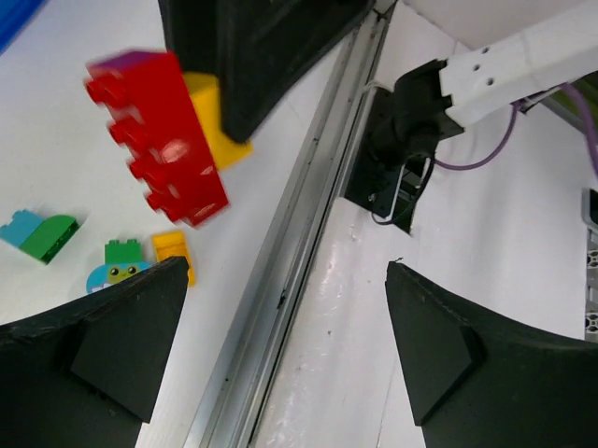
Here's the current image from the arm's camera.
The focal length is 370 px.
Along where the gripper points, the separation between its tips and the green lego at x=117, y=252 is 11.7 centimeters.
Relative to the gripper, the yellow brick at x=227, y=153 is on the left.
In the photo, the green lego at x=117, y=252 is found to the left of the gripper.
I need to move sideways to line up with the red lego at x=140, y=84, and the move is 4.3 centimeters left.
